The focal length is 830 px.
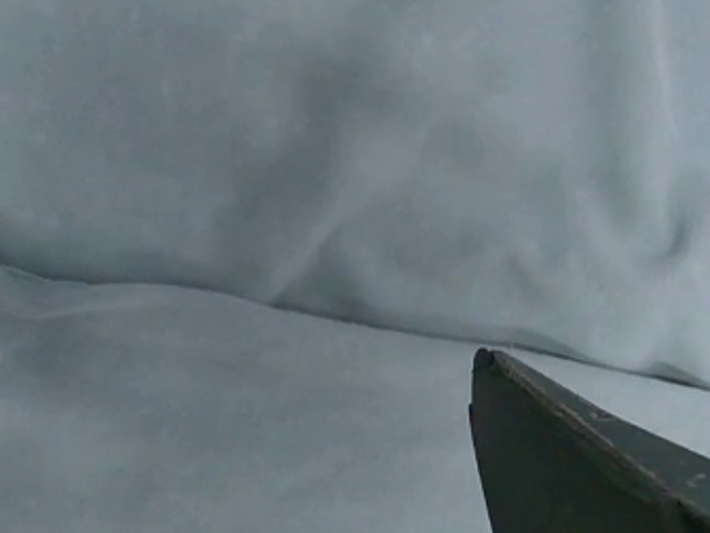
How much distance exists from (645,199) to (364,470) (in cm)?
11.2

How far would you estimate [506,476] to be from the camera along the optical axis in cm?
13.1

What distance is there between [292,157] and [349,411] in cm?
7.4

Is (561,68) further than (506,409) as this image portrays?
Yes

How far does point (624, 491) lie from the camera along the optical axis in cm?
9.0

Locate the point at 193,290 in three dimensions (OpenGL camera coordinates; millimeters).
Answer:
(-41, -6, -206)

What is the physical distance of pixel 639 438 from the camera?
10.4 cm

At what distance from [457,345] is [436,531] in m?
0.06

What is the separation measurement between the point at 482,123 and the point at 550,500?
5.10 inches

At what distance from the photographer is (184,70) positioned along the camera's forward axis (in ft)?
0.62

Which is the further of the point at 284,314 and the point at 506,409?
the point at 284,314

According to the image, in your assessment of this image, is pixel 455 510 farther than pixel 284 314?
Yes

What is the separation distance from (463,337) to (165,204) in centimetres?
9.4

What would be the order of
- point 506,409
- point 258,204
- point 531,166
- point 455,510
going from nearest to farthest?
1. point 506,409
2. point 258,204
3. point 531,166
4. point 455,510

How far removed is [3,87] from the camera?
0.18m

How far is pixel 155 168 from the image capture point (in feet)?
0.64

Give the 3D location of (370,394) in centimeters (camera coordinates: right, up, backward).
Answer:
(0.4, -3.6, -23.3)

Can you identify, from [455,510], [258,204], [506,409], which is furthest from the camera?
[455,510]

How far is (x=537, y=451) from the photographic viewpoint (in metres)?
0.12

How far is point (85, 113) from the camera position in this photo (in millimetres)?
185

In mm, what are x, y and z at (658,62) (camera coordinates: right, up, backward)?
(82, 56, -236)

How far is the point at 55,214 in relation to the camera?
189 mm

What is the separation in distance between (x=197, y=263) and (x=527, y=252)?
3.66 inches
